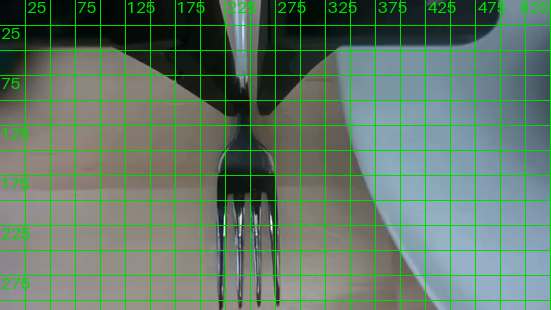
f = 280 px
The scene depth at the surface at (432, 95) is 11cm.
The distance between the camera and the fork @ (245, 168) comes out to 10cm.
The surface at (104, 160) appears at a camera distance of 10cm.
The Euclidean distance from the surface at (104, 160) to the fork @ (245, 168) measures 5cm.
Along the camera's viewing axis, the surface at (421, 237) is 10cm out.
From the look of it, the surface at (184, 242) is 10cm from the camera.
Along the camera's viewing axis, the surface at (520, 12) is 12cm out.
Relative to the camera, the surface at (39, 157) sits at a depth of 10cm.
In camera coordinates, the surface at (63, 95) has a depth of 11cm.
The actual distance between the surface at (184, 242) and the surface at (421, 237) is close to 8cm.
